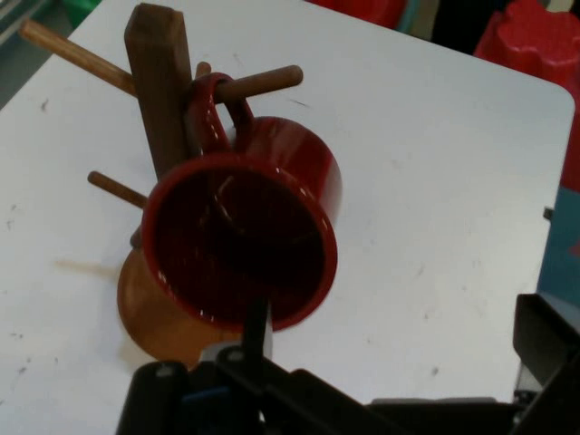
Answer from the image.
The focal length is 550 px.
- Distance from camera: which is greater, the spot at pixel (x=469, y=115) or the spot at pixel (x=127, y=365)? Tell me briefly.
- The farther one is the spot at pixel (x=469, y=115).
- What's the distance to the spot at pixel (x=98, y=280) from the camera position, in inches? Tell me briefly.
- 20.3 inches, roughly.
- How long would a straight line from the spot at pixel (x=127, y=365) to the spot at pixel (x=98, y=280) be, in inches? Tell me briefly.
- 3.5 inches or so.
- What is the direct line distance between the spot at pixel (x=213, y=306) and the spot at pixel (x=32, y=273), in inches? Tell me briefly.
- Somewhere around 11.4 inches.
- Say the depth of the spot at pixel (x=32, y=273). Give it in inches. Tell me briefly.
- Roughly 20.3 inches from the viewpoint.
